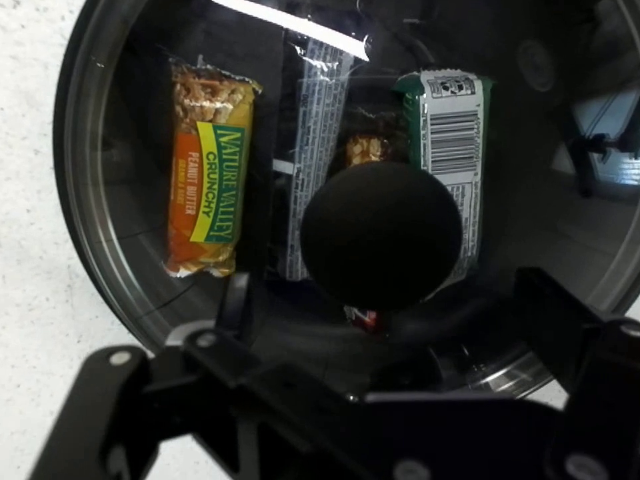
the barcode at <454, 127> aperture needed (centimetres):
2.6
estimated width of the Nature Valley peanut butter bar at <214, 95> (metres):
0.039
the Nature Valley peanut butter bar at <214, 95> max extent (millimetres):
113
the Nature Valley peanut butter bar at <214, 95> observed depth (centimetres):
24.7
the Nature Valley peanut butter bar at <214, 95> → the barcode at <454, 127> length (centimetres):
12.6
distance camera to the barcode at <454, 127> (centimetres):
25.5
